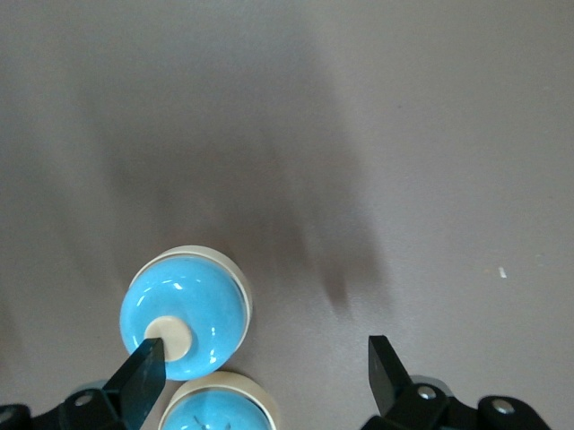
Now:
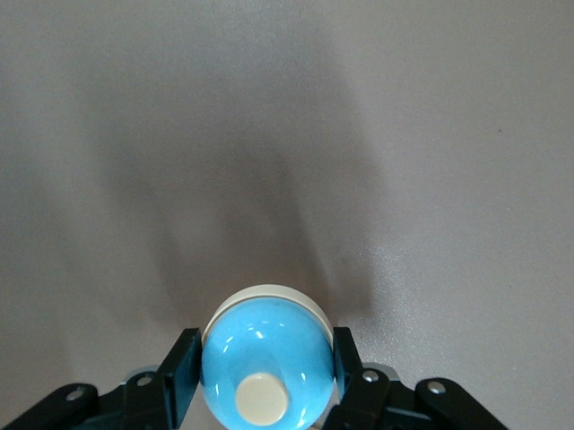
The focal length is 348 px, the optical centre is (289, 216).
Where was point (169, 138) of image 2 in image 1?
[98, 111]
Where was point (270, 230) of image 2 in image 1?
[191, 196]
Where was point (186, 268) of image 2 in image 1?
[115, 231]
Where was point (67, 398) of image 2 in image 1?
on the gripper
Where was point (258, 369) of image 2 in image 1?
[168, 312]
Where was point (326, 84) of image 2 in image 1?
[240, 63]
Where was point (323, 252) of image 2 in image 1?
[239, 215]
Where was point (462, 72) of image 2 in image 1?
[363, 53]
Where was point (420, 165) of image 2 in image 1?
[326, 137]
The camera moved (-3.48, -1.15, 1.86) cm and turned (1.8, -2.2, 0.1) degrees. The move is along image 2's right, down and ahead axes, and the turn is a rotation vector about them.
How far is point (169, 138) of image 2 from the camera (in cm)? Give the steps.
In image 1: (98, 111)
Lens distortion: small
With the camera's turn undone = (98, 111) rotated by (-1.8, 2.2, -0.1) degrees = (116, 125)
Disparity in x = 116 - 169 = -53 px
Pixels from centre = 116 - 289 = -173 px
Depth = (focal length * move right - pixels from centre * move ahead) / disparity = (348 * (-3.48) - (-173) * 1.86) / (-53) = (-1211.04 - (-321.78)) / (-53) = -889.26 / (-53) = 16.8 cm
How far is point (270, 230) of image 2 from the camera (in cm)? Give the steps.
In image 1: (191, 196)
Lens distortion: small
With the camera's turn undone = (191, 196) rotated by (-1.8, 2.2, -0.1) degrees = (205, 207)
Disparity in x = 205 - 270 = -65 px
Pixels from centre = 205 - 289 = -84 px
Depth = (focal length * move right - pixels from centre * move ahead) / disparity = (348 * (-3.48) - (-84) * 1.86) / (-65) = (-1211.04 - (-156.24)) / (-65) = -1054.8 / (-65) = 16.2 cm
